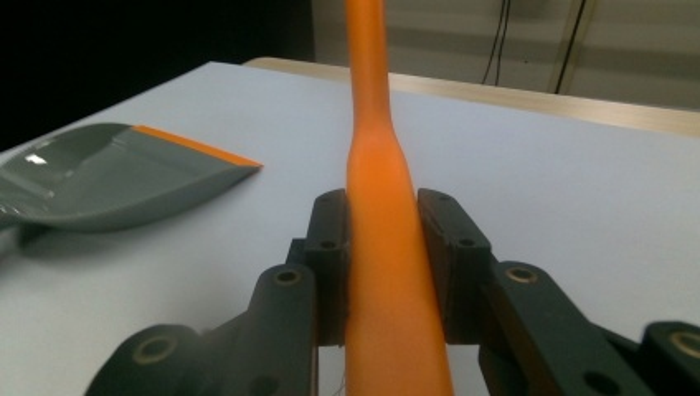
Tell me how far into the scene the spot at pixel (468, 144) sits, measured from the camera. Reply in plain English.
Looks like 12.2 inches.

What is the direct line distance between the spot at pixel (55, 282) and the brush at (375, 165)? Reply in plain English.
Roughly 9.3 inches.

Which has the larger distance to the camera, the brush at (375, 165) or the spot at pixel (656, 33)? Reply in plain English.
It's the spot at pixel (656, 33).

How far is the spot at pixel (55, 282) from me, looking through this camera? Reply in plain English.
I'd say 8.7 inches.

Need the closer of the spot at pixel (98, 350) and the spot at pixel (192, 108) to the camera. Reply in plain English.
I'd say the spot at pixel (98, 350).

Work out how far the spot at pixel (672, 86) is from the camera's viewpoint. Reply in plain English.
Depth: 44.3 inches.

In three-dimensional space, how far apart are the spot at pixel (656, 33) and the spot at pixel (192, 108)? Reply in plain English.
Approximately 53.5 inches.

